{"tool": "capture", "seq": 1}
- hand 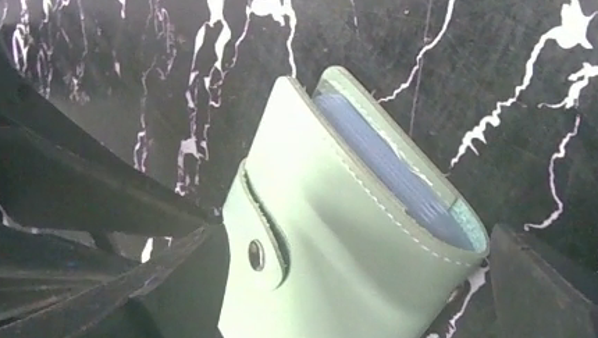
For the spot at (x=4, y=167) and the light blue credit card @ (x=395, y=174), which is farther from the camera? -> the spot at (x=4, y=167)
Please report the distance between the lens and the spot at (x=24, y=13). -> 16.1 in
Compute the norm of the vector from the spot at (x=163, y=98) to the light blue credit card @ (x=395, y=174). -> 5.8 in
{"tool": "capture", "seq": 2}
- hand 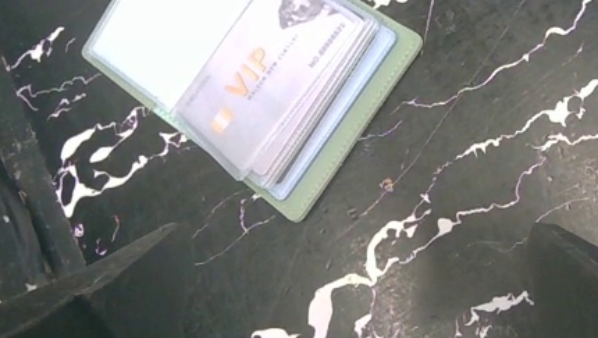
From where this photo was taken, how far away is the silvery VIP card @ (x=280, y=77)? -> 11.2 in
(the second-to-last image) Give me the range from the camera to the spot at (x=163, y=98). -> 11.0 in
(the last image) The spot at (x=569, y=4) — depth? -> 9.8 in
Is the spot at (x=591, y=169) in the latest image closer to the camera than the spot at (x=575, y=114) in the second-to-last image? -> no
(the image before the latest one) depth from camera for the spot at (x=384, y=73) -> 6.7 in
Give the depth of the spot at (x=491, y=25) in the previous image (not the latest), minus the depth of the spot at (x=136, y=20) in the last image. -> -6.9 in
